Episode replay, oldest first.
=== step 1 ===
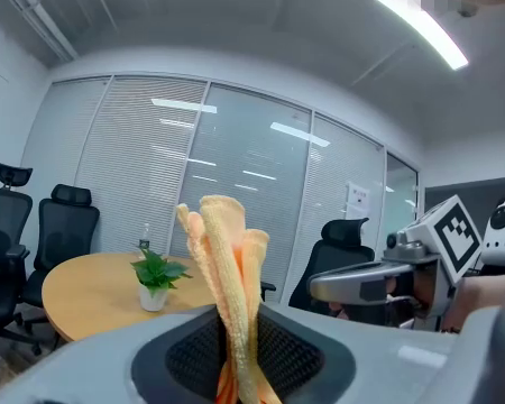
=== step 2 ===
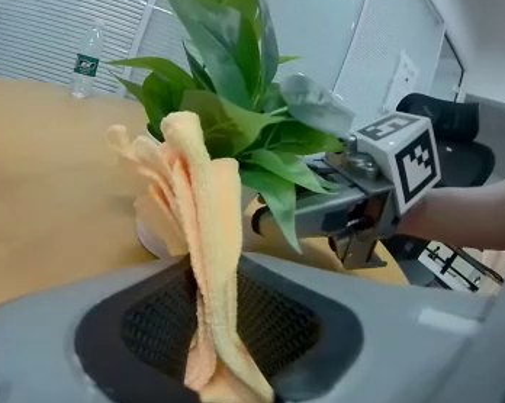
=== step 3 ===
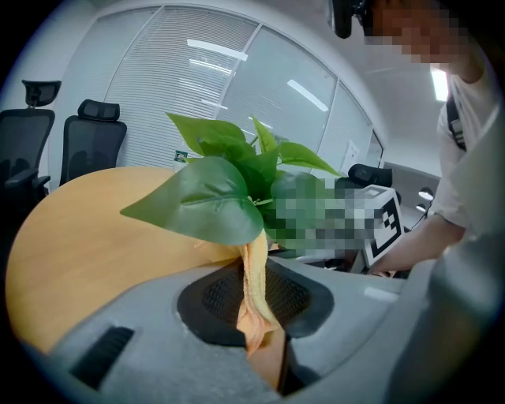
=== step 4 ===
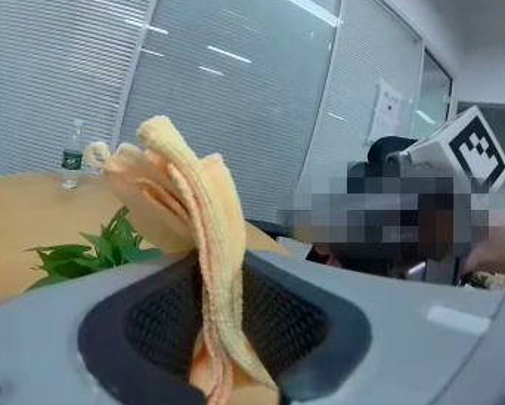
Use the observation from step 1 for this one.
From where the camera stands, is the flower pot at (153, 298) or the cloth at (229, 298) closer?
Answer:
the cloth
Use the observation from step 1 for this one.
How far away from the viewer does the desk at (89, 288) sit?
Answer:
approximately 0.416 meters
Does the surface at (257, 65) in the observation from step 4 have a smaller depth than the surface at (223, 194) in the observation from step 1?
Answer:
yes
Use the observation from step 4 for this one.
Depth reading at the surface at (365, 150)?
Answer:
approximately 1.639 meters
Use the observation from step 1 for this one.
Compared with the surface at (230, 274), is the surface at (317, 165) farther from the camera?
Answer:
yes
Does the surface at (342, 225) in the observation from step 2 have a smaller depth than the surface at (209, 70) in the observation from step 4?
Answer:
yes
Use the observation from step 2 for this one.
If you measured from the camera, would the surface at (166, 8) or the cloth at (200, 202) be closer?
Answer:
the cloth at (200, 202)
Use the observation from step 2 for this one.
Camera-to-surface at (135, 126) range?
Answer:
approximately 0.444 meters
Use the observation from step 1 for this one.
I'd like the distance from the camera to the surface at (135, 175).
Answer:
approximately 1.313 meters
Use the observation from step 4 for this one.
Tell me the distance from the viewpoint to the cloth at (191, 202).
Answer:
approximately 0.086 meters
